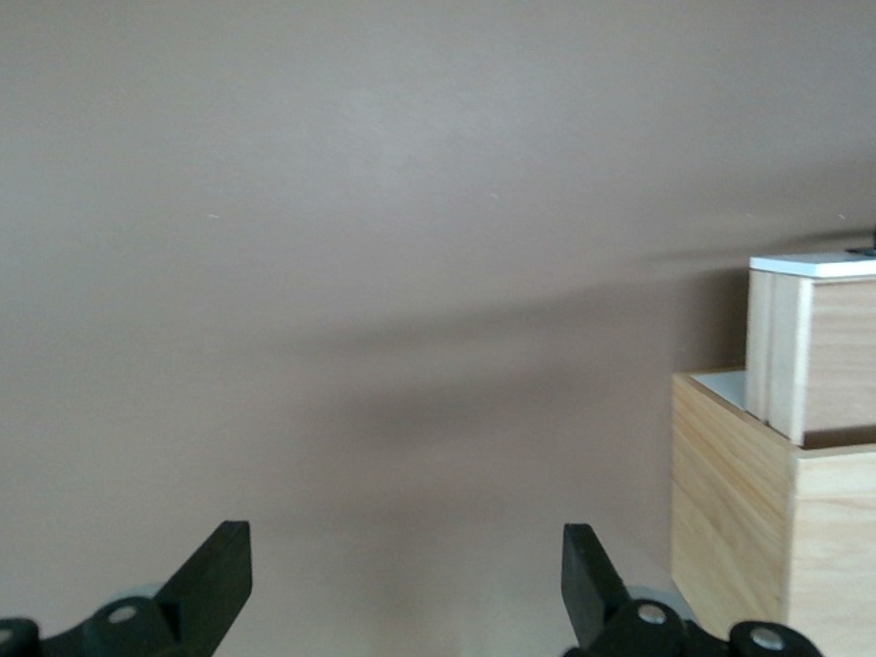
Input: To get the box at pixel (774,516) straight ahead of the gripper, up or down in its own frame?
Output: down
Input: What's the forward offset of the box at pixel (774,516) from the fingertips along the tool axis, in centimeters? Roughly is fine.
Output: 23 cm
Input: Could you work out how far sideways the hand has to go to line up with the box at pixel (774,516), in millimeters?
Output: 263 mm to the right
